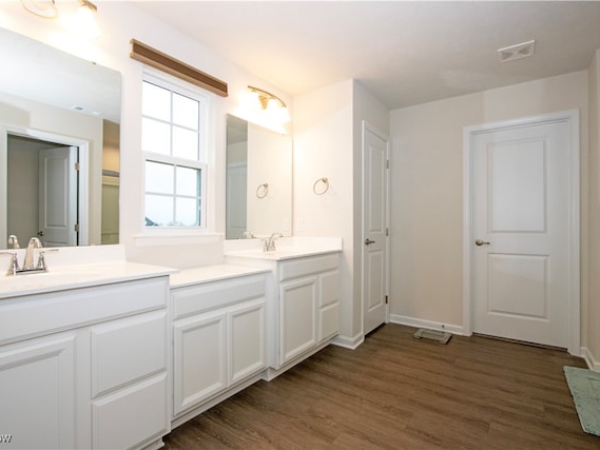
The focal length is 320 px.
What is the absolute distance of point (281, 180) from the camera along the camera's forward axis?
10.3 ft

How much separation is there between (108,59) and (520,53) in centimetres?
288

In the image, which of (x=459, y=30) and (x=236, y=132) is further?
(x=236, y=132)

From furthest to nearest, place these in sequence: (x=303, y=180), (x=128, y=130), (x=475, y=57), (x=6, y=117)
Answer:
1. (x=303, y=180)
2. (x=475, y=57)
3. (x=128, y=130)
4. (x=6, y=117)

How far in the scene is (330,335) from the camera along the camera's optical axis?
2.82 m

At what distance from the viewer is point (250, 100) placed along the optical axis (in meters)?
2.79

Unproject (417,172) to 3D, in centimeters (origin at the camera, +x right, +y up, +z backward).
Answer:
(129, 58, -360)

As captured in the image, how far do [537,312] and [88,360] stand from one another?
11.7 ft

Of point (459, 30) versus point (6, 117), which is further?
point (459, 30)

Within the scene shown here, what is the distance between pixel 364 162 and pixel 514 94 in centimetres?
153

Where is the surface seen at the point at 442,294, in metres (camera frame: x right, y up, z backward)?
(1.50, -0.74, -3.45)

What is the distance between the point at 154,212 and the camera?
2097mm

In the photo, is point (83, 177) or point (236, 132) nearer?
point (83, 177)

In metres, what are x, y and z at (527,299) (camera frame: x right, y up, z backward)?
(2.14, -0.71, -3.11)

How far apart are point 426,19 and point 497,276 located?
96.2 inches

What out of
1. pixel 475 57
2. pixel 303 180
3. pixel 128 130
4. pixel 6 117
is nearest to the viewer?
pixel 6 117

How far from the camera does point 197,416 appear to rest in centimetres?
183

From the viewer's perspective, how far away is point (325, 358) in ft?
8.88

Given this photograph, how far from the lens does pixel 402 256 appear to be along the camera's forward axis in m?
3.69

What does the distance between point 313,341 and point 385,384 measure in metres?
0.61

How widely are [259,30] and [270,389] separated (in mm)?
2432

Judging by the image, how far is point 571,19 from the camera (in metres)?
2.10

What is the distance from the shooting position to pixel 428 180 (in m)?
3.53
